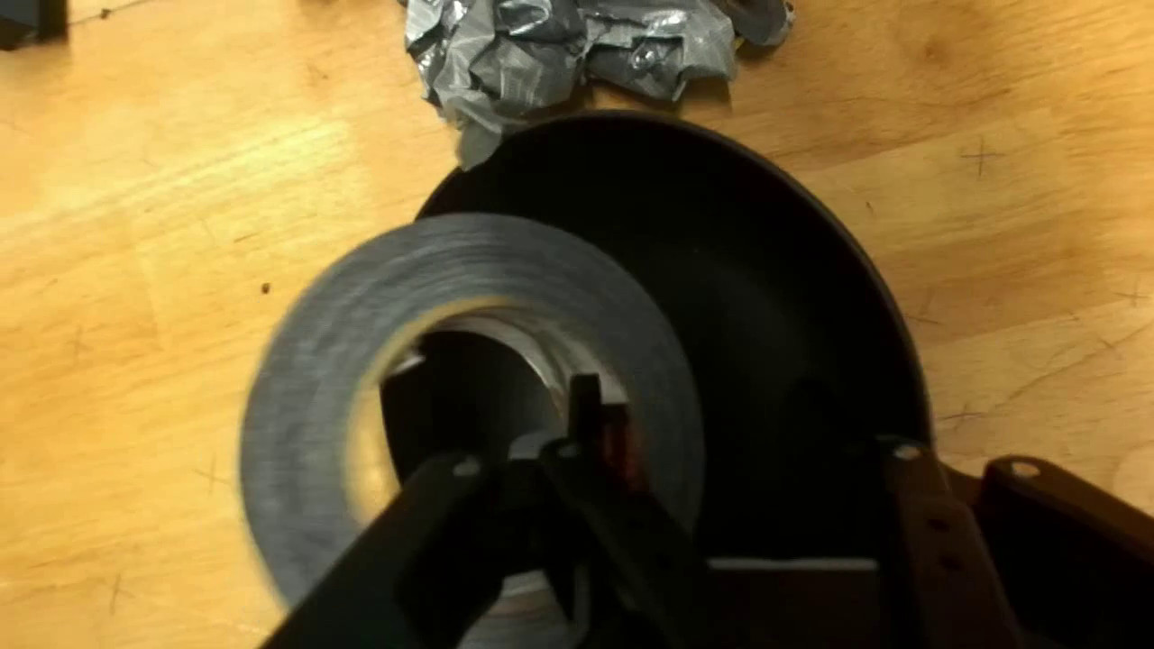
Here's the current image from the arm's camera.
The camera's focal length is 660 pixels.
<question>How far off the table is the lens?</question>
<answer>Roughly 26.5 centimeters.</answer>
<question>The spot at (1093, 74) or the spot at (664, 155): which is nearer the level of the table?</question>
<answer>The spot at (1093, 74).</answer>
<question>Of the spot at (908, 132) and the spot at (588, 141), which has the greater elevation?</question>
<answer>The spot at (588, 141).</answer>
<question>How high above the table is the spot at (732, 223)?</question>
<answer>Roughly 1.8 centimeters.</answer>
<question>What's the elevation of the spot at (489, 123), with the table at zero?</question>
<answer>Roughly 6.8 centimeters.</answer>
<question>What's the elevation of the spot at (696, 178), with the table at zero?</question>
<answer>Roughly 3.1 centimeters.</answer>
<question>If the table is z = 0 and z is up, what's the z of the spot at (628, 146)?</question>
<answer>Roughly 4.6 centimeters.</answer>
